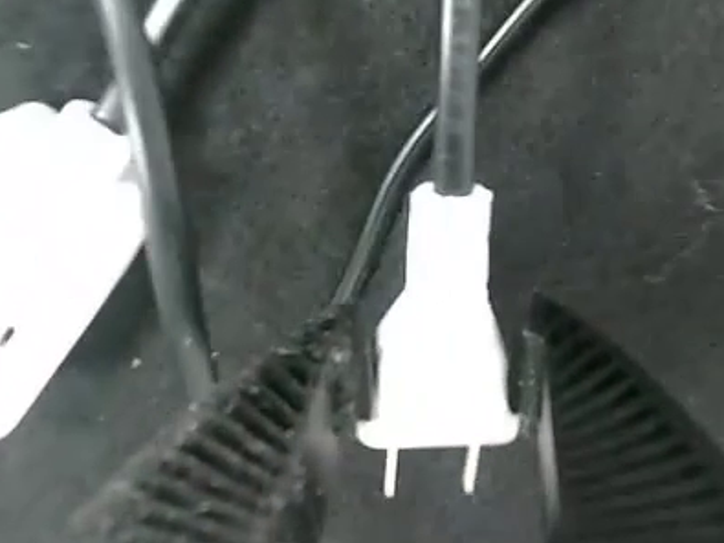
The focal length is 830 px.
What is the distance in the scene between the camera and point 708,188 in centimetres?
13.8

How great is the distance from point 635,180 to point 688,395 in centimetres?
4.6

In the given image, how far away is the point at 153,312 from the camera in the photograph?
155 mm

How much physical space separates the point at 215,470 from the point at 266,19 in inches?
2.75

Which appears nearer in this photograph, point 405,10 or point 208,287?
point 405,10

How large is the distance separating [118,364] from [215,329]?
0.020 m

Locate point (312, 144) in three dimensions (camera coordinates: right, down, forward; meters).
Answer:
(-0.008, -0.021, 0.139)

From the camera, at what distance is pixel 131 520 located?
0.092m

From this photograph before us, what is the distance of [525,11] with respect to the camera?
12.7cm

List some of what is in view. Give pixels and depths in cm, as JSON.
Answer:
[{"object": "held plug", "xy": [442, 323], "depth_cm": 12.1}]

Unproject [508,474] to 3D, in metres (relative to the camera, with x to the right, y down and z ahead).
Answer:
(0.029, 0.040, 0.168)

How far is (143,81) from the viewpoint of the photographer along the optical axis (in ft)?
0.349

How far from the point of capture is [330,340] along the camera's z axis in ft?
0.405

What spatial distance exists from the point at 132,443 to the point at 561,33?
0.362 feet

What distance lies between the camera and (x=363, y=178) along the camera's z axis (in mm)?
141

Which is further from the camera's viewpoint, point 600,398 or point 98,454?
point 98,454

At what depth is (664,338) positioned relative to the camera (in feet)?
0.497

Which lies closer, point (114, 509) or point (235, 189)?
point (114, 509)
